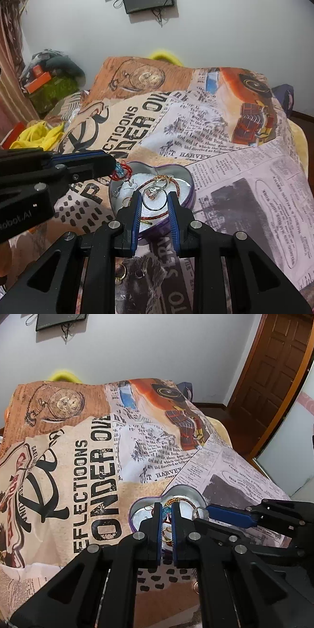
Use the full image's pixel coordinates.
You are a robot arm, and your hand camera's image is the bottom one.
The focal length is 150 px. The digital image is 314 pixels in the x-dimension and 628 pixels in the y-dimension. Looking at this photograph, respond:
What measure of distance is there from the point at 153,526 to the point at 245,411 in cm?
209.0

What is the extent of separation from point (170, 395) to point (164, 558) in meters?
0.593

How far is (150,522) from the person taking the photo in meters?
0.095

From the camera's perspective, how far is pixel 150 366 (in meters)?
1.138

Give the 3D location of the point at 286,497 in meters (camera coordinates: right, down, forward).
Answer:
(0.306, 0.065, 0.249)

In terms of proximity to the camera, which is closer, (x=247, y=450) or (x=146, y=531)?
(x=146, y=531)

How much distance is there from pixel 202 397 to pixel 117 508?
192.0cm

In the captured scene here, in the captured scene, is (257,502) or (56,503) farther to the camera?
(257,502)

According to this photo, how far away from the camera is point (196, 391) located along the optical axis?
1590mm

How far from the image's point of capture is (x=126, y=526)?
0.620ft

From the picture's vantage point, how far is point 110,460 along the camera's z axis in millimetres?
241

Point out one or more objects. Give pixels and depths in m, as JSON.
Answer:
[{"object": "wooden door", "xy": [275, 375], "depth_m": 1.008}, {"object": "tin", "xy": [184, 488], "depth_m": 0.203}]

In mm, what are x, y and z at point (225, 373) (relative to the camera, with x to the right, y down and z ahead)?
(875, -1282, 1492)

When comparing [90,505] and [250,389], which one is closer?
[90,505]

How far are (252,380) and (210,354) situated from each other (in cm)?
65.2

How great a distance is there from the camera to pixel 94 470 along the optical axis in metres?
0.225

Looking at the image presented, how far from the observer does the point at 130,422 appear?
12.99 inches

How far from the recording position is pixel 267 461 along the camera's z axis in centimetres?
100.8
